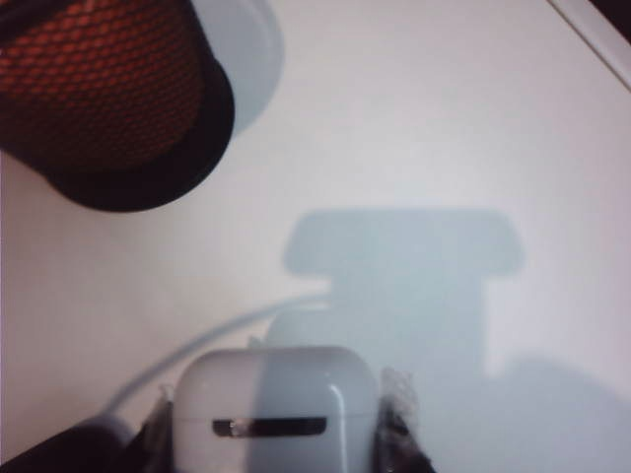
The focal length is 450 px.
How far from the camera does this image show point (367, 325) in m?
0.17

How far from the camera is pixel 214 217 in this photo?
0.18 meters

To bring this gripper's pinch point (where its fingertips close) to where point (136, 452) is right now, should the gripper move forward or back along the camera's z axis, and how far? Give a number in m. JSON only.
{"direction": "back", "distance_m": 0.018}

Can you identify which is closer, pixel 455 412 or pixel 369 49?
pixel 455 412

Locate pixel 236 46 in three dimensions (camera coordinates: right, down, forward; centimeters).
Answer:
(-3.8, -8.4, 20.2)

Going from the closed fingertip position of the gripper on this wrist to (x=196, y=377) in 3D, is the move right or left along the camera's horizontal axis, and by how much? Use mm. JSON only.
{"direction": "left", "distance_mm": 18}

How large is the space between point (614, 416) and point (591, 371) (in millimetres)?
16

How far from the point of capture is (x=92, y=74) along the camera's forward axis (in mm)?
112

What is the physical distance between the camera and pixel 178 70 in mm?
137

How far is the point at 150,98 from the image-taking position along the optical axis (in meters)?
0.13

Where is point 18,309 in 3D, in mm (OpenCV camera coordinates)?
(-116, 29, 173)

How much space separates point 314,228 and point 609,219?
114mm

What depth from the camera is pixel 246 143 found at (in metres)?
0.19

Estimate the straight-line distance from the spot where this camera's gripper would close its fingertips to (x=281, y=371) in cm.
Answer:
0.8

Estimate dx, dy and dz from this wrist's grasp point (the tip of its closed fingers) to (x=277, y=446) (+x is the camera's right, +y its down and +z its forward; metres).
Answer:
(0.000, 0.006, -0.004)

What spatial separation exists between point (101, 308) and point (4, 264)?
4.5 cm

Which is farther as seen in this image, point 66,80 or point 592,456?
point 592,456

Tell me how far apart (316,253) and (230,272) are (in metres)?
0.03

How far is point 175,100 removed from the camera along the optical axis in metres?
0.14

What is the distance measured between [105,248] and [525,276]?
0.531 feet

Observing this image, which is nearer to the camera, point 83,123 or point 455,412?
point 83,123

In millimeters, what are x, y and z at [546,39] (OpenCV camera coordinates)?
(98, -85, 197)

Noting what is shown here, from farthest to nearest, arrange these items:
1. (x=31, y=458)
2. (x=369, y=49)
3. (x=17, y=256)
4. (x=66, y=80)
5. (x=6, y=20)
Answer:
1. (x=369, y=49)
2. (x=17, y=256)
3. (x=31, y=458)
4. (x=66, y=80)
5. (x=6, y=20)

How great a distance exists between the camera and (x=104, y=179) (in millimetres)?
162

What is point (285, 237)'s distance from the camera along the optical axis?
0.18 meters

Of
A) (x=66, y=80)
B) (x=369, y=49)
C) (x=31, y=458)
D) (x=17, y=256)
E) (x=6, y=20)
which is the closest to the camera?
(x=6, y=20)
